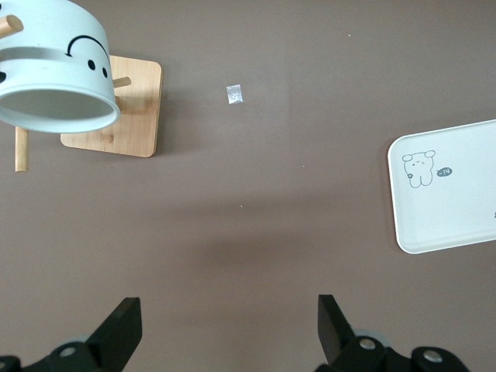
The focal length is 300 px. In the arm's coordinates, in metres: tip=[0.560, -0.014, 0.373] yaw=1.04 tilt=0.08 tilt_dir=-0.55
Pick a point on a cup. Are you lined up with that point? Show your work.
Cup: at (54, 77)
Spot straight below the gripper: (245, 188)
Error right in the picture ≈ -0.136 m
Error up in the picture ≈ 0.137 m
Picture right, in the arm's axes = (cos(yaw), sin(yaw)) = (cos(1.04), sin(1.04)) = (0.506, 0.862)
Picture up, in the arm's axes = (-sin(yaw), cos(yaw)) = (-0.862, 0.506)
Move = error right × picture right + error up × picture up = -0.136 × (0.506, 0.862) + 0.137 × (-0.862, 0.506) = (-0.187, -0.048) m
New position = tip + move = (0.560, -0.014) + (-0.187, -0.048) = (0.373, -0.062) m
Distance to move = √((-0.187)² + (-0.048)²) = 0.193 m
Lined up (within 0.02 m)? 0.193 ≥ 0.02, so no
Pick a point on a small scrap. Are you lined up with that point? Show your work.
Small scrap: at (234, 93)
Spot straight below the gripper: (245, 188)
Error right in the picture ≈ -0.014 m
Error up in the picture ≈ 0.164 m
Picture right, in the arm's axes = (cos(yaw), sin(yaw)) = (cos(1.04), sin(1.04)) = (0.506, 0.862)
Picture up, in the arm's axes = (-sin(yaw), cos(yaw)) = (-0.862, 0.506)
Move = error right × picture right + error up × picture up = -0.014 × (0.506, 0.862) + 0.164 × (-0.862, 0.506) = (-0.148, 0.071) m
New position = tip + move = (0.560, -0.014) + (-0.148, 0.071) = (0.412, 0.057) m
Distance to move = √((-0.148)² + 0.071²) = 0.164 m
Lined up (within 0.02 m)? 0.164 ≥ 0.02, so no
